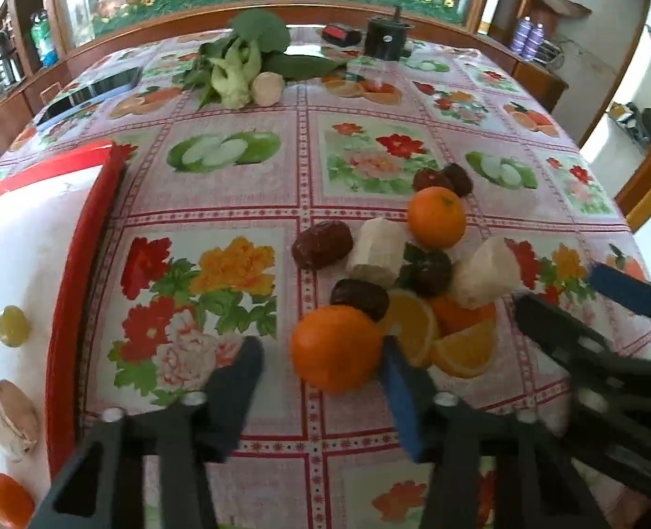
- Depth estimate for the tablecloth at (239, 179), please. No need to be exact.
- Maybe 7in.
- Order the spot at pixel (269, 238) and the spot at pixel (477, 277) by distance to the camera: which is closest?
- It's the spot at pixel (477, 277).
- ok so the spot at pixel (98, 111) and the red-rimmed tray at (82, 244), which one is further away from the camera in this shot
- That would be the spot at pixel (98, 111).
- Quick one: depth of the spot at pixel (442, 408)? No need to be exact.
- The depth is 3in.
